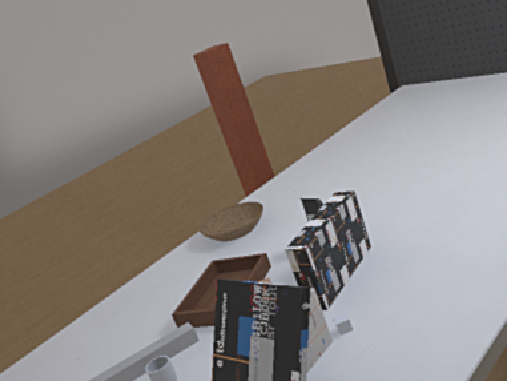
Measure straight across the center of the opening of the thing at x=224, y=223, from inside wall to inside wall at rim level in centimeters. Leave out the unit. 13.1
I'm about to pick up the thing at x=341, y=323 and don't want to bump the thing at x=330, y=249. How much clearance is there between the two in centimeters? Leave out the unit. 4.8
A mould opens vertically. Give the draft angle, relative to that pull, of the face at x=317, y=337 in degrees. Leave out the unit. 0
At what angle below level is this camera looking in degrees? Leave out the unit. 19
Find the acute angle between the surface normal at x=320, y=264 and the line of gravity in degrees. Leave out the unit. 89
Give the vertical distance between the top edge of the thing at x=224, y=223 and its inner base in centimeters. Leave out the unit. 2.6
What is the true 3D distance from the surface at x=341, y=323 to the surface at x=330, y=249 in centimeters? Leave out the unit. 12.1
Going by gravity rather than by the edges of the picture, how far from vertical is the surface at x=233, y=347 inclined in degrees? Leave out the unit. 33
